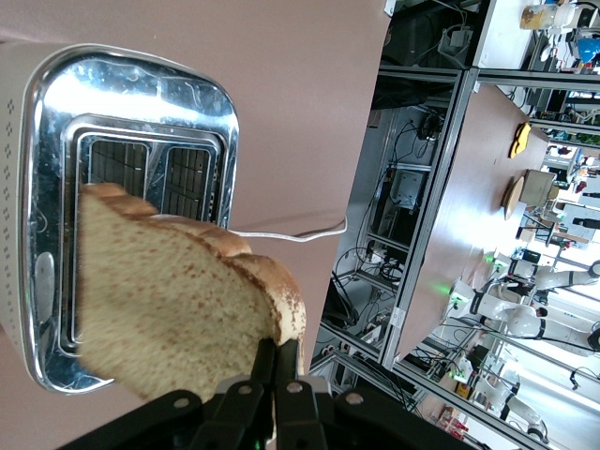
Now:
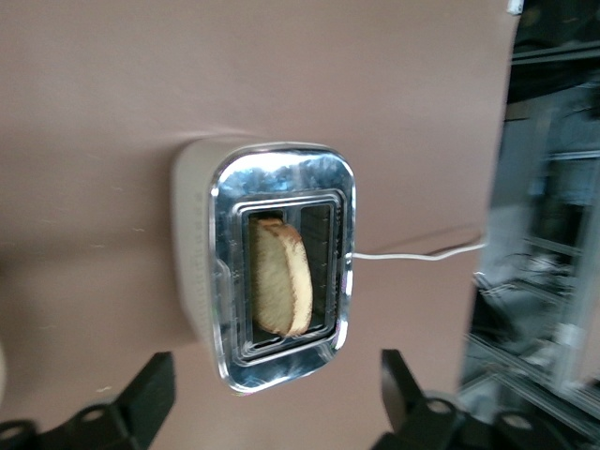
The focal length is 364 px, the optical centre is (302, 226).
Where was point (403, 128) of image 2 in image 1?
[284, 99]
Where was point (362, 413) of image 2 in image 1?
hidden
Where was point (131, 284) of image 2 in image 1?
out of view
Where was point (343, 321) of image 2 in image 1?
hidden
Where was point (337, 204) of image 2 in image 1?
[217, 154]
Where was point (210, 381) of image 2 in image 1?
[15, 386]
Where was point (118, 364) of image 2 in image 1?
out of view
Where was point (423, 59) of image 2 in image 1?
[309, 30]
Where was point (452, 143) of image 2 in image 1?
[327, 126]
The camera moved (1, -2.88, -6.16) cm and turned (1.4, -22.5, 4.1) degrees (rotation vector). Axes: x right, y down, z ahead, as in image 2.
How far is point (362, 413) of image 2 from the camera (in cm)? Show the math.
In image 1: hidden, so can't triangulate
Depth ≈ 74.7 cm
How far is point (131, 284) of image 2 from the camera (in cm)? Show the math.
In image 1: out of view, so can't triangulate
Depth ≈ 45.4 cm
